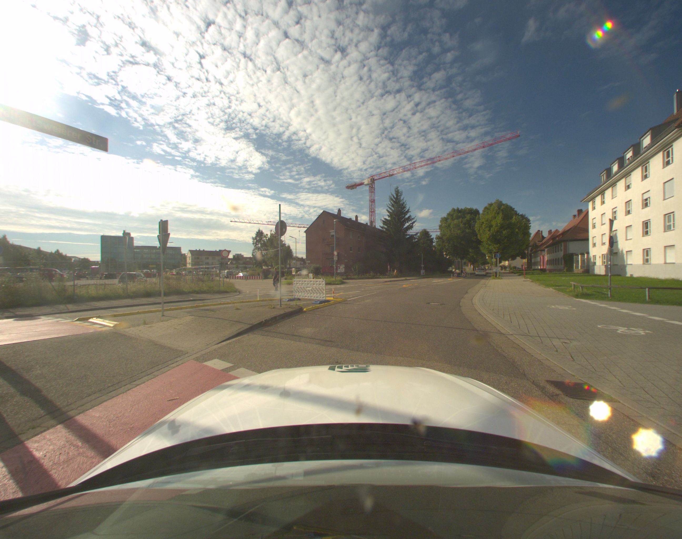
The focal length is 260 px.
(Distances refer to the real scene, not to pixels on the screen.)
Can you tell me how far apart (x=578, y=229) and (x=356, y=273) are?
4887 cm

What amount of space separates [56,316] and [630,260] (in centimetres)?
4572

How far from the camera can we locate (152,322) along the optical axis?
757cm

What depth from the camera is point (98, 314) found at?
941 cm

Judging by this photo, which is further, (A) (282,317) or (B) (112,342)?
(A) (282,317)

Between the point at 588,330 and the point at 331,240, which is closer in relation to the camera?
the point at 588,330

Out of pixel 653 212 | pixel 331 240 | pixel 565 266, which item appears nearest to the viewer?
pixel 653 212

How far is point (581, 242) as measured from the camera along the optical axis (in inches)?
2079

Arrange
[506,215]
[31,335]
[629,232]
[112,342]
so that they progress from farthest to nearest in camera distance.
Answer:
[506,215] > [629,232] > [31,335] > [112,342]

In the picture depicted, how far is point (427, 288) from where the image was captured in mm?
20554

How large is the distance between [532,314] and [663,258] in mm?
25535

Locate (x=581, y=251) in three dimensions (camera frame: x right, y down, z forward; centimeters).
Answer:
(4886, -330, 5281)

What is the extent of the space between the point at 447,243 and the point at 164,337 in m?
59.5

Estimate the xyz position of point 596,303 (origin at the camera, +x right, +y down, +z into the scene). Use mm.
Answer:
(10429, 1453, 10615)

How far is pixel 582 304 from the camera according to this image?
33.7 feet

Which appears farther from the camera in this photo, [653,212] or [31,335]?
[653,212]

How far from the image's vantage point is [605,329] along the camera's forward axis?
6204 mm

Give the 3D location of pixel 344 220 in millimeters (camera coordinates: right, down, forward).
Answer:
(-236, -9893, 53973)

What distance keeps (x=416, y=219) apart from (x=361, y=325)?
49.3 meters

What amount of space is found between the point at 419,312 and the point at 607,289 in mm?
13649

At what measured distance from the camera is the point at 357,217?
201 feet

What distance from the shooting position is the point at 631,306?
9662 millimetres

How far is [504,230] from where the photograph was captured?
112ft
